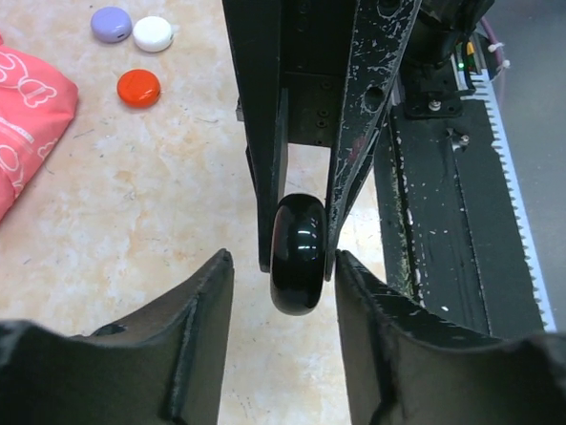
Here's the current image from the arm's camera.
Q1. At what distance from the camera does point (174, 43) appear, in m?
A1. It's 0.478 metres away.

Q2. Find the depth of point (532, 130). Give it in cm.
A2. The depth is 43.7 centimetres.

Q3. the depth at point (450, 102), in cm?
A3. 44.1 centimetres, roughly.

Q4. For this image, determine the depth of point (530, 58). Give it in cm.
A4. It's roughly 47.7 centimetres from the lens.

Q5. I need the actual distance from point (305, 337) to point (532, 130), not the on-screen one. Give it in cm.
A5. Roughly 35.8 centimetres in a straight line.

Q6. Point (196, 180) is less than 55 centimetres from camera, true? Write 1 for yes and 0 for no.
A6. 1

